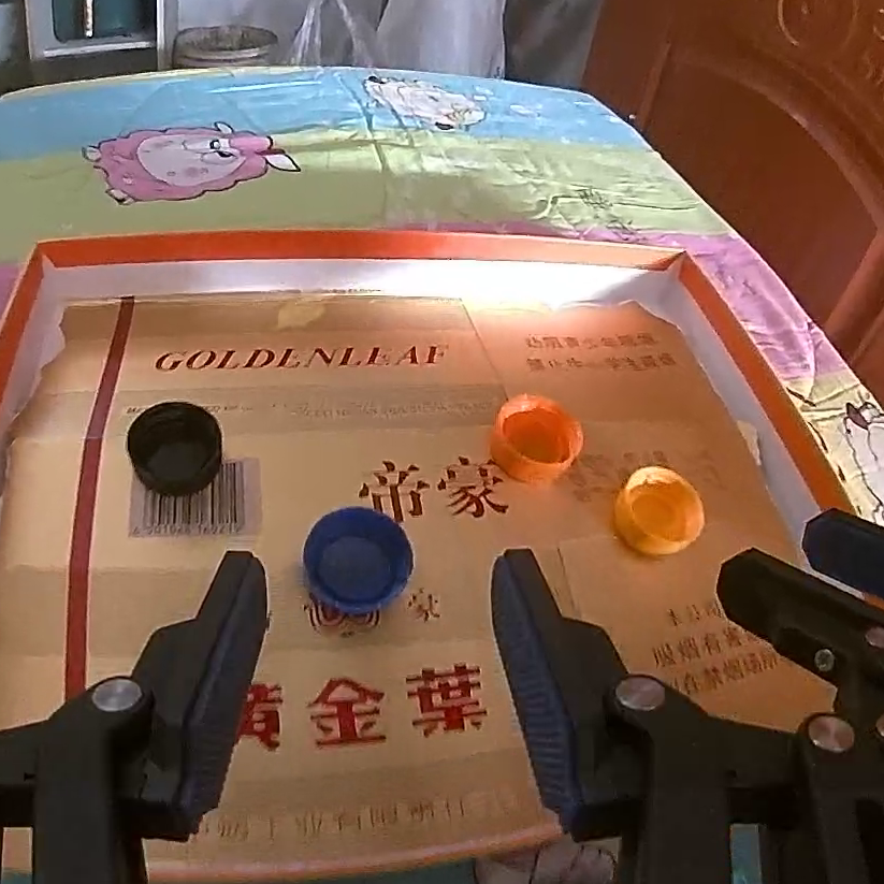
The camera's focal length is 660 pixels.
If the blue cap at (357, 555) were exchanged with the black cap at (172, 439), would the blue cap at (357, 555) have to travel rightward in the camera's view?
(A) no
(B) yes
Answer: A
Would a small pan to the left move the black cap at (172, 439) closer to the edge of the picture?
(A) yes
(B) no
Answer: B
